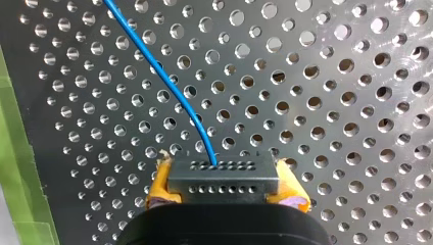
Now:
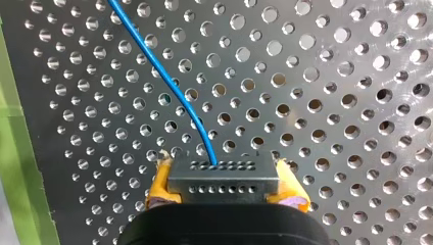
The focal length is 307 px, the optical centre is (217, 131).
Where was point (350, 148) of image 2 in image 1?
[349, 145]
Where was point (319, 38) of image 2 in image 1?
[319, 35]
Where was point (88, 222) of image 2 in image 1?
[87, 217]
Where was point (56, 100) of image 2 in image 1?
[54, 96]
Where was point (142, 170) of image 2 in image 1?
[141, 167]
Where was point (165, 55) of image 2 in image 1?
[164, 51]
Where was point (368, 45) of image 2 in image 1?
[368, 42]
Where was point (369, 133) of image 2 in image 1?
[368, 130]
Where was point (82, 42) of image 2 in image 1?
[78, 37]
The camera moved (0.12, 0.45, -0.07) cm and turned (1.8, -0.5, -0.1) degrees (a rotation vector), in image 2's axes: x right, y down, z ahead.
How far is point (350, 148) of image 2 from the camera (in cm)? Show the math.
Match in image 1: (349, 145)
Lens distortion: small
Corrected for the turn = (349, 145) rotated by (-1.8, 0.5, 0.1) degrees = (352, 155)
Disparity in y = 155 − 148 = 7 px, too small to triangulate
Depth ≈ 20.0 cm
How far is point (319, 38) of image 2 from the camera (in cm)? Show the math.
Match in image 1: (319, 35)
Lens distortion: small
Corrected for the turn = (319, 35) rotated by (-1.8, 0.5, 0.1) degrees = (321, 45)
Disparity in y = 45 − 38 = 7 px, too small to triangulate
Depth ≈ 18.7 cm
